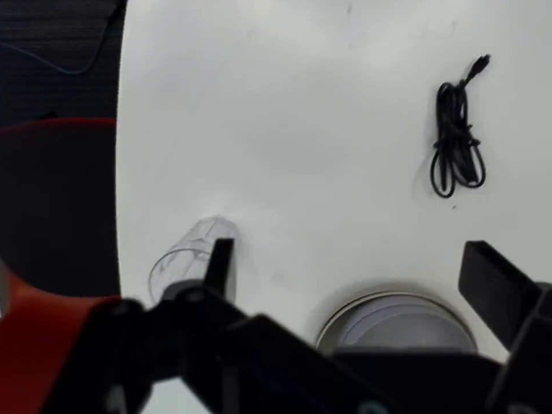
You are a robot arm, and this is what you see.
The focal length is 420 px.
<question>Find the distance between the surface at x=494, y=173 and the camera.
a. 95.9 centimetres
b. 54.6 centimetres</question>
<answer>b</answer>
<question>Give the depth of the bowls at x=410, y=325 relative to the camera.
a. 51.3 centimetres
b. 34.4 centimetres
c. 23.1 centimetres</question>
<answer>a</answer>
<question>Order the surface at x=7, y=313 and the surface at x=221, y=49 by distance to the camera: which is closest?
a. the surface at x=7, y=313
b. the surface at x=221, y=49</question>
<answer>b</answer>
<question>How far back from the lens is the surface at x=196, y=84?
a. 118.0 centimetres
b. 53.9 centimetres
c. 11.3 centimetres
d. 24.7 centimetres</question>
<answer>b</answer>
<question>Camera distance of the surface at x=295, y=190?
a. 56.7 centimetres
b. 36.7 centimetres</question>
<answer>a</answer>
